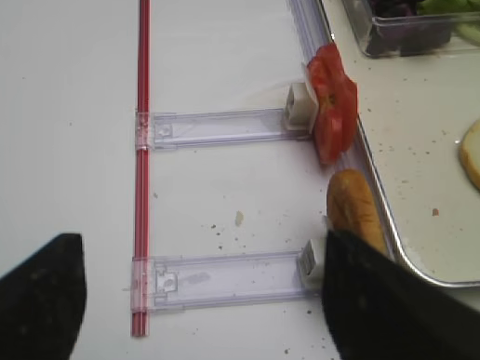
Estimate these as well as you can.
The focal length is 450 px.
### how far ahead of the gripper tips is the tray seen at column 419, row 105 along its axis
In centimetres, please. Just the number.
30

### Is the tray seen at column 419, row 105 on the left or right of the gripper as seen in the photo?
right

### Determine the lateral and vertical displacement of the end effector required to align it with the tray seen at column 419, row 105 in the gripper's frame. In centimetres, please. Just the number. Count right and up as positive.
(20, -4)

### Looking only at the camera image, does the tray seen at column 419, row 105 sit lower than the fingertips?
no

